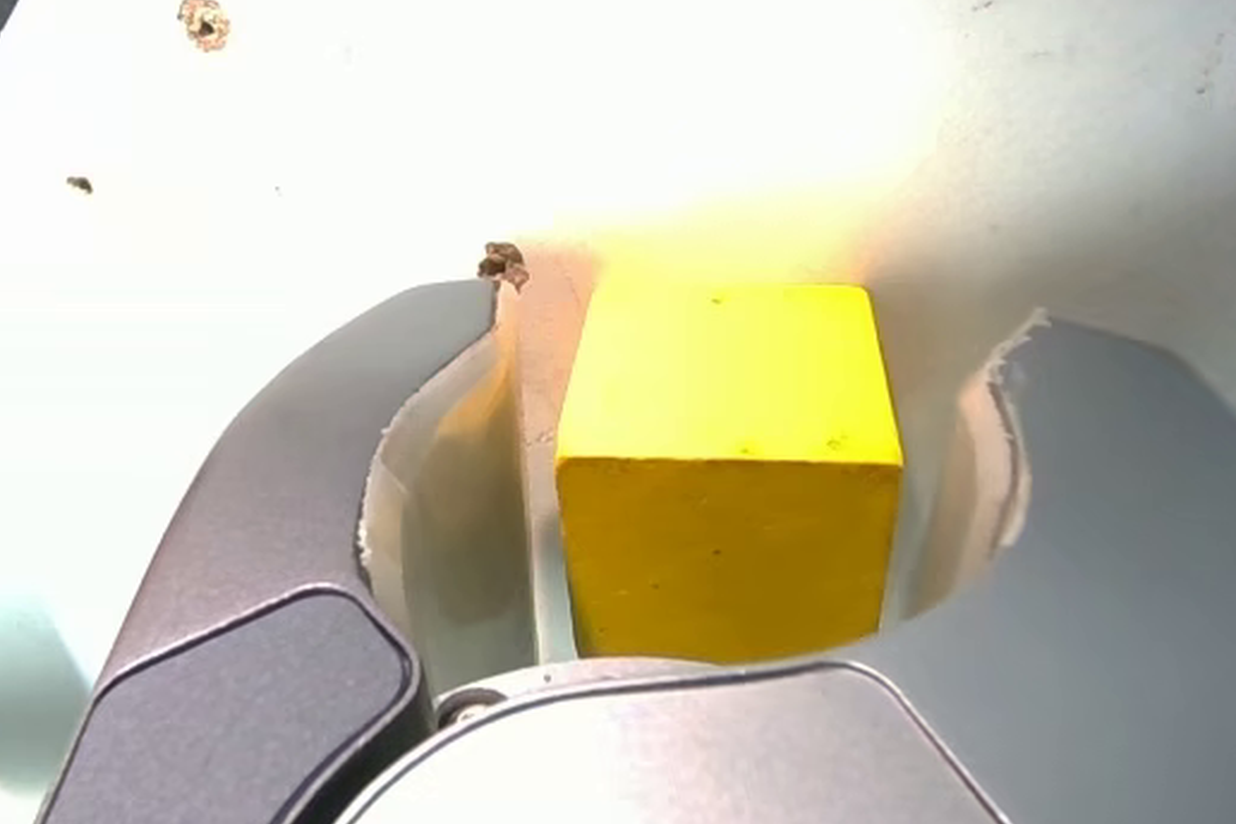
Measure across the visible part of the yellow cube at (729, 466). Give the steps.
Actual span ~ 3.8 cm
Edge pixels: (554, 456), (901, 476)
Span in the image = sqrt((901 - 554)**2 + (476 - 456)**2) = 348 px
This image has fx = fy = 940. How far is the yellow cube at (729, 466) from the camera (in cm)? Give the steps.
Distance from the camera = focal length * actual span / span in the image = 940 * 3.8 / 348 = 10.3 cm
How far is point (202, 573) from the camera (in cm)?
7.7
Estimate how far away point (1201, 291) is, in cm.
12.1
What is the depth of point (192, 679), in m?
0.069
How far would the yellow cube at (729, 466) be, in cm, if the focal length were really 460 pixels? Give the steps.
Distance from the camera = focal length * actual span / span in the image = 460 * 3.8 / 348 = 5.0 cm
